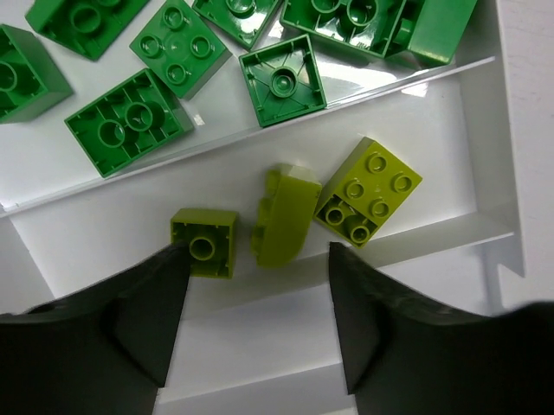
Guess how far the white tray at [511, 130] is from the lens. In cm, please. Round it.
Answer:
14 centimeters
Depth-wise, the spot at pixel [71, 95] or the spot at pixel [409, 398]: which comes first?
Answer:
the spot at pixel [409, 398]
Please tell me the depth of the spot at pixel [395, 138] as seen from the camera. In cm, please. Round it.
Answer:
18 centimeters
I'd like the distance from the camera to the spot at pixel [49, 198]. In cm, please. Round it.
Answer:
19 centimeters
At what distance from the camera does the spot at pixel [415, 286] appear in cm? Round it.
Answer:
20 centimeters
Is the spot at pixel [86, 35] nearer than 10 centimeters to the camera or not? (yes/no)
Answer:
no
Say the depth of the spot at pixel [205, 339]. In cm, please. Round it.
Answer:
22 centimeters
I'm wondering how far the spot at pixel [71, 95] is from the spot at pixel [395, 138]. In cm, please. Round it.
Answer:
17 centimeters
